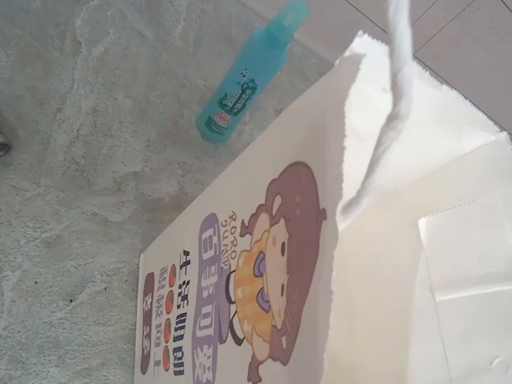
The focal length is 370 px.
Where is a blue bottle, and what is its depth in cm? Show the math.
Pixel: (251, 74)
Opposite edges: (236, 59), (270, 81)
Apparent size = sqrt((270 - 236)^2 + (81 - 59)^2) = 40 px
True size: about 3.2 cm
Distance from the camera = focal length * true size / apparent size = 370 * 3.2 / 40 = 29.6 cm
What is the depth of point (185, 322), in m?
0.201
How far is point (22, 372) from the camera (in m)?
0.264
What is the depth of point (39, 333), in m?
0.274
